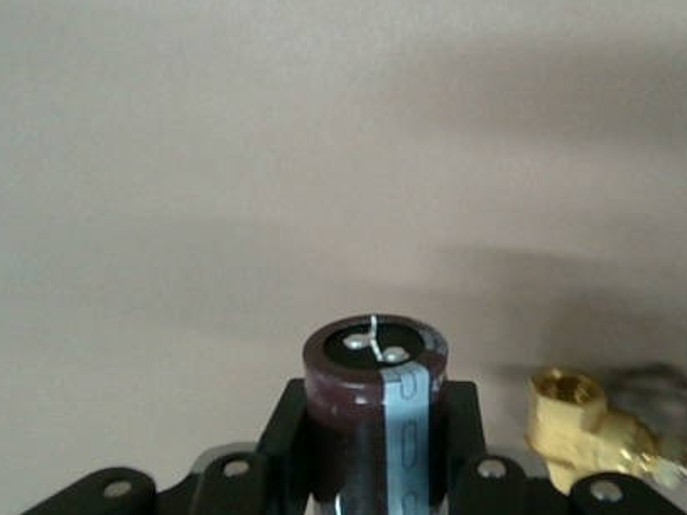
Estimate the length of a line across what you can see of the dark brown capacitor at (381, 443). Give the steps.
Actual size ≈ 2.6 cm
Opposite edges: (313, 440), (437, 447)
Apparent size = sqrt((437 - 313)^2 + (447 - 440)^2) = 124 px
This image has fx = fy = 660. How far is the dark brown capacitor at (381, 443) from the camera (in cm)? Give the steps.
Distance from the camera = focal length * actual size / apparent size = 660 * 2.6 / 124 = 13.8 cm
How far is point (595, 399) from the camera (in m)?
0.22
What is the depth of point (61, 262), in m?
0.26
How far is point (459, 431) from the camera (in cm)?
13.5
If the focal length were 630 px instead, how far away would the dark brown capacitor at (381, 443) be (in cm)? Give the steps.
Distance from the camera = focal length * actual size / apparent size = 630 * 2.6 / 124 = 13.2 cm
